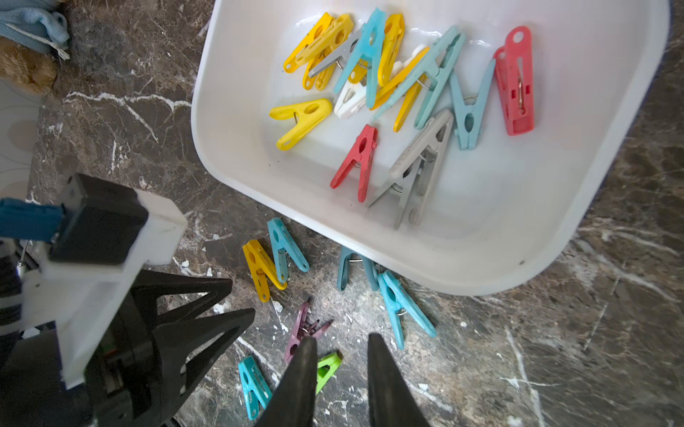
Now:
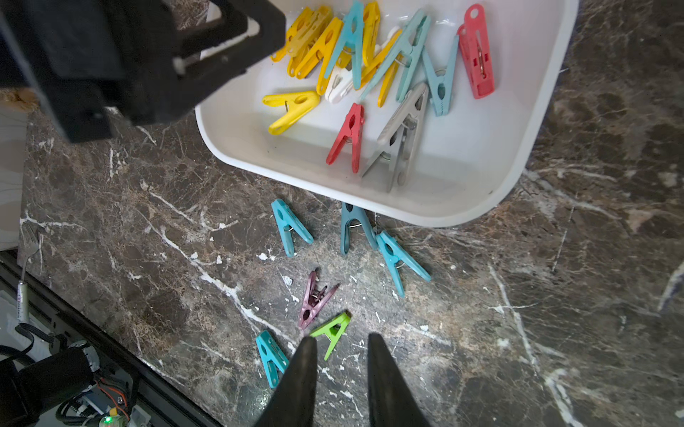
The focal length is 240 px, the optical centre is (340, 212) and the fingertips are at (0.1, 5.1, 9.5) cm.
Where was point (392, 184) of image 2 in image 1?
[401, 221]
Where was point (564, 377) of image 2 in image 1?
out of view
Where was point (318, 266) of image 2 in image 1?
[312, 297]
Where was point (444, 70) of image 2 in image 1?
[474, 99]
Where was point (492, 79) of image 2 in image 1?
[533, 116]
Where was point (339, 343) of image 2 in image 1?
[327, 385]
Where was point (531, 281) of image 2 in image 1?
[556, 357]
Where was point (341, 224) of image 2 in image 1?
[340, 255]
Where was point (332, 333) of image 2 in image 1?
[319, 374]
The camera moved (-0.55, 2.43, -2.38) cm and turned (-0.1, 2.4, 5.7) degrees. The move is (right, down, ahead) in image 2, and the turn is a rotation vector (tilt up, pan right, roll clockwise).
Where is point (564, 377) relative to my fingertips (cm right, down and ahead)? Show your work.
Match in image 1: out of view, so can't triangulate
Depth by eye ~ 18.6 cm
Right of the camera ~ 17.5 cm
Down from the camera ~ 12.1 cm
Offset = (right, down, depth) - fingertips = (17.5, 12.1, 18.6) - (0.1, 5.1, 9.5) = (17.4, 7.0, 9.1) cm
Between the fingers? no
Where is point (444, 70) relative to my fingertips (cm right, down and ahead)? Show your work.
Match in image 1: (474, 99)
Lens distortion: small, but non-square pixels can throw off triangulation
Depth by eye ~ 19.2 cm
Right of the camera ~ 8.3 cm
Down from the camera ~ -10.6 cm
Offset = (right, down, depth) - fingertips = (8.3, -10.6, 19.2) - (0.1, 5.1, 9.5) = (8.2, -15.7, 9.7) cm
Between the fingers? no
